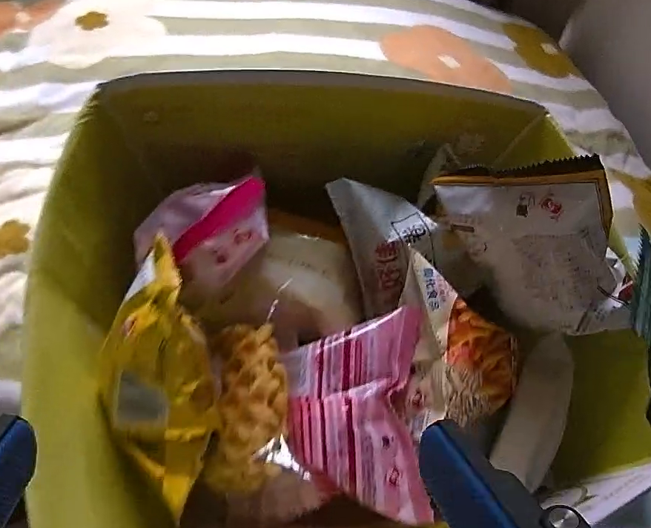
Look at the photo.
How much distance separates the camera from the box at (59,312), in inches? The camera is 7 in from the box at (59,312).
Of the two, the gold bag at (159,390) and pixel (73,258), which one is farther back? My answer is pixel (73,258).
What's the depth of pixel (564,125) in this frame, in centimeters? That's 87 cm.
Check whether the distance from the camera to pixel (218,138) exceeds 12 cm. yes
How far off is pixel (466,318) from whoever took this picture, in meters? Depth: 0.23 m.
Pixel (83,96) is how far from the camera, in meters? 0.65 m from the camera.
